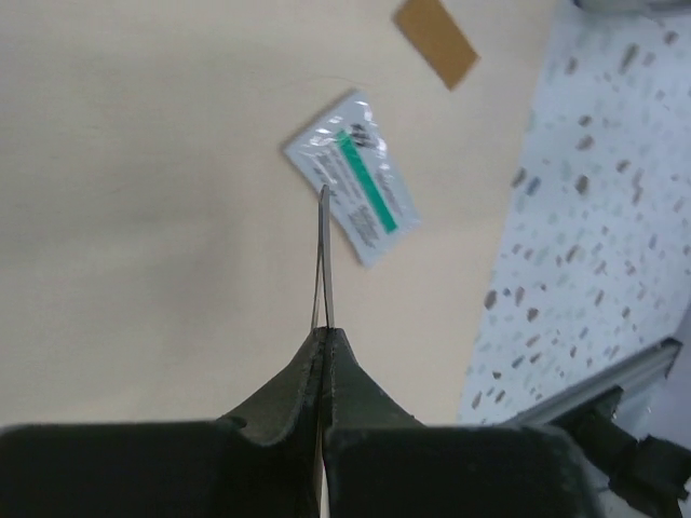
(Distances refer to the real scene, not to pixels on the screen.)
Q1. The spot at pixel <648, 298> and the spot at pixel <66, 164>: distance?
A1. 658 millimeters

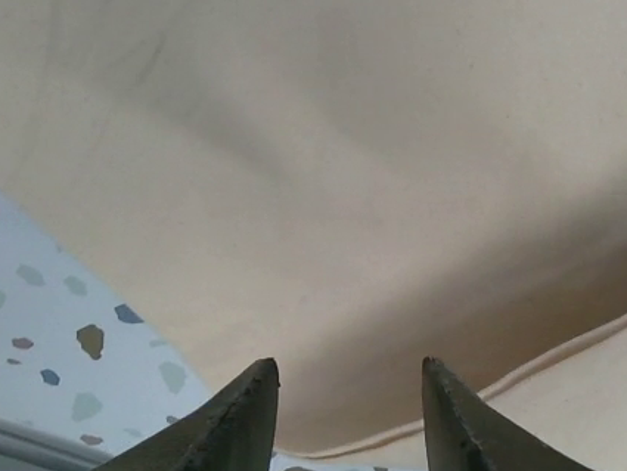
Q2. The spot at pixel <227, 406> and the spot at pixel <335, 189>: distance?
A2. 110 millimeters

